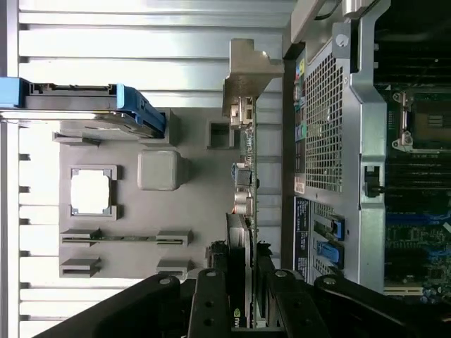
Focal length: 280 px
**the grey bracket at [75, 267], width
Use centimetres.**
2.2

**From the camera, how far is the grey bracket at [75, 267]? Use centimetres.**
31.2

